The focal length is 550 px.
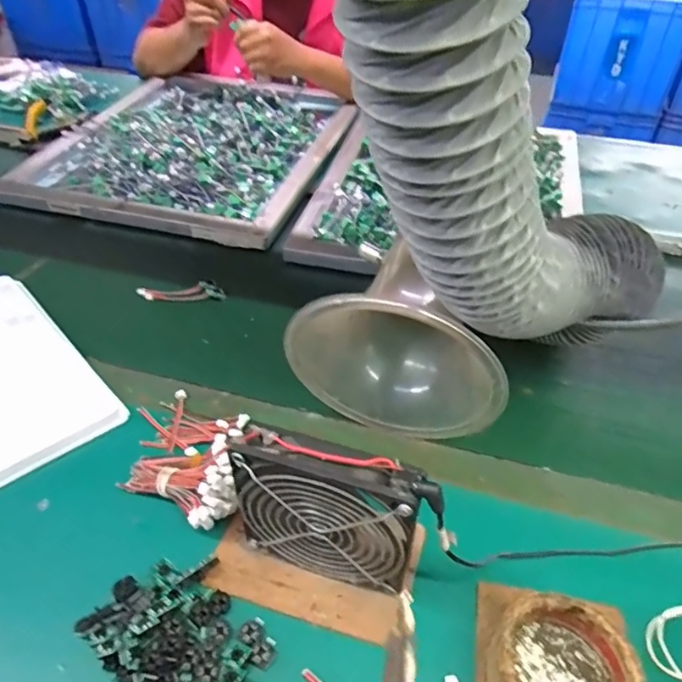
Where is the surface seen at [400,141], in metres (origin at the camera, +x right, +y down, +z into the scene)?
(0.029, -0.096, 0.274)

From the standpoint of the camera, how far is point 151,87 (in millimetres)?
1128

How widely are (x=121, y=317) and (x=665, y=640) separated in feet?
2.570

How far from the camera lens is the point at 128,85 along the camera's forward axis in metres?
1.217

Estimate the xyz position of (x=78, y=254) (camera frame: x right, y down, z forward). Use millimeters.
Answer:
(-367, -119, 797)

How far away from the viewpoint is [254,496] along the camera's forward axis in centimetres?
35.2

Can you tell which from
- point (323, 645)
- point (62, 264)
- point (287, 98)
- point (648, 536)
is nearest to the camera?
point (323, 645)

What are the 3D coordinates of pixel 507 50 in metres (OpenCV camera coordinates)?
(0.072, -0.125, 0.246)

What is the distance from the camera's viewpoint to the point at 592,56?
83.24 inches

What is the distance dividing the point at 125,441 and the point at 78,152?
562mm

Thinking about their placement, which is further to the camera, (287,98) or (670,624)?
(287,98)

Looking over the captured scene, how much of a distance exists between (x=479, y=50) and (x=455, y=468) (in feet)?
1.092

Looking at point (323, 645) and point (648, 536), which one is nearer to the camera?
point (323, 645)

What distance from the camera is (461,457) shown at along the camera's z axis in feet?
1.583

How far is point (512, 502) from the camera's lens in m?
0.455

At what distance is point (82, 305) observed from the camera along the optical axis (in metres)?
0.792

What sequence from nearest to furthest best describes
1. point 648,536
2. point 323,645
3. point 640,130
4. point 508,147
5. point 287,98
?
point 508,147
point 323,645
point 648,536
point 287,98
point 640,130

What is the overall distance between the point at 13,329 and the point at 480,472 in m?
0.490

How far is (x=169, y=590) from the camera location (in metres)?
0.376

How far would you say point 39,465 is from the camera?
46.2 cm

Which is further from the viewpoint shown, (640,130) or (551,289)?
(640,130)

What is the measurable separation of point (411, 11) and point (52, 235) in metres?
0.736

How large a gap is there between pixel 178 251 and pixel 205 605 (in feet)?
1.657
